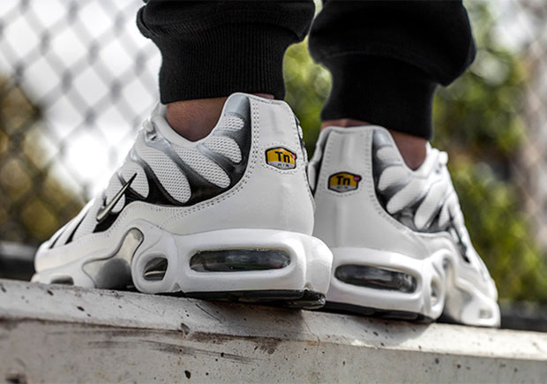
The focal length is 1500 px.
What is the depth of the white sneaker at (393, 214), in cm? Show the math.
Edges: (379, 125), (380, 315)
Actual size parallel to the image plane ~ 11.2 cm
Apparent size = sqrt((380 - 379)**2 + (315 - 125)**2) = 190 px
Distance = focal length * actual size / apparent size = 1500 * 11.2 / 190 = 88.4 cm
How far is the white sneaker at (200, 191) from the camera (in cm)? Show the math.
Edges: (35, 254), (332, 254)
Actual size parallel to the image plane ~ 16.2 cm
Apparent size = 332 - 35 = 297 px
Distance = focal length * actual size / apparent size = 1500 * 16.2 / 297 = 81.8 cm
